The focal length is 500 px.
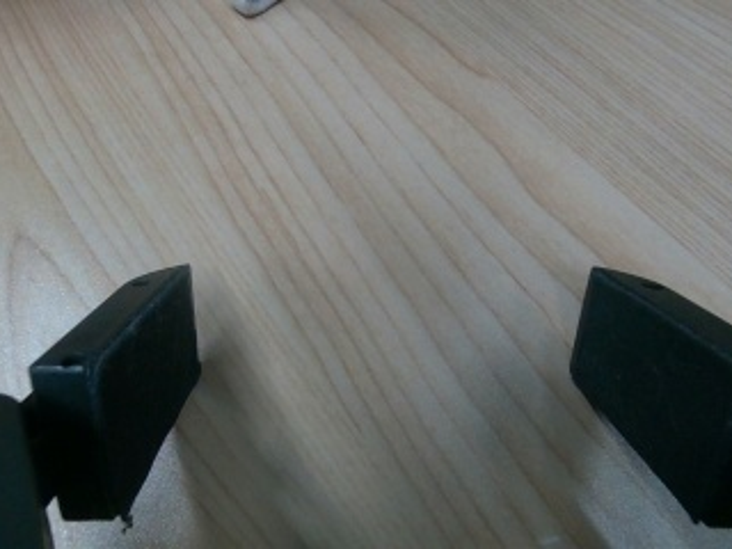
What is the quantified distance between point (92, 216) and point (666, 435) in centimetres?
13.2

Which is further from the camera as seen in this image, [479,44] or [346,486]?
[479,44]

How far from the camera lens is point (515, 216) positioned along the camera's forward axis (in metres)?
0.135

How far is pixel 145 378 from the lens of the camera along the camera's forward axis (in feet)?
0.238

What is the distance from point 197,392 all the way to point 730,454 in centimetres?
9.6

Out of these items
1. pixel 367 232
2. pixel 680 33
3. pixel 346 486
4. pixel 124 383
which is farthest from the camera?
pixel 680 33

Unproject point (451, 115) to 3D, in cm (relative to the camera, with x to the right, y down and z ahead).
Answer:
(2.6, -4.8, 15.2)

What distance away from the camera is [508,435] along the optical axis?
0.104 meters

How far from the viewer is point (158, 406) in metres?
0.078

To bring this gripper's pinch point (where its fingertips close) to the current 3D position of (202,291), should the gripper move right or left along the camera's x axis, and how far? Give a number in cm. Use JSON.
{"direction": "left", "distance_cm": 4.5}

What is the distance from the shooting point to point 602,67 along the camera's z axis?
164mm

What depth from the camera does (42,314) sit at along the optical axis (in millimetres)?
111

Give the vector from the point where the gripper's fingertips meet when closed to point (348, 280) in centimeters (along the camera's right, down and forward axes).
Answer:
(-0.6, -0.5, 0.9)

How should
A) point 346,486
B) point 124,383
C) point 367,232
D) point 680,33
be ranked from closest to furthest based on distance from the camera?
point 124,383, point 346,486, point 367,232, point 680,33

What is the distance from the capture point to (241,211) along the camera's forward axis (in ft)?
0.426

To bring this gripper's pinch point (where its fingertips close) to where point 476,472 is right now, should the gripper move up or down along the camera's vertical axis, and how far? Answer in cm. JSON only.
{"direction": "down", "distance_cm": 3.3}

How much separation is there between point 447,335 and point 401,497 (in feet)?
0.120

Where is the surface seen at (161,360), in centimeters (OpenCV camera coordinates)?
(-3.3, 1.4, 7.8)

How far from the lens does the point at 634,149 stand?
146mm

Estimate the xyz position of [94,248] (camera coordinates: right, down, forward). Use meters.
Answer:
(-0.069, -0.007, 0.122)

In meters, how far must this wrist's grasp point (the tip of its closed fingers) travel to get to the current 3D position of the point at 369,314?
0.005

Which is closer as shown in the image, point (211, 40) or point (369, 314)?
point (369, 314)

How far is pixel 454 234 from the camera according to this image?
13.1cm

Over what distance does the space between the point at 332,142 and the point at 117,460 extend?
10.5cm

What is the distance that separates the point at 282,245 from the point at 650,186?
101 mm

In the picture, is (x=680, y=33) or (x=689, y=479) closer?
(x=689, y=479)

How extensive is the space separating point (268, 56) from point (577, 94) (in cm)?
9.9
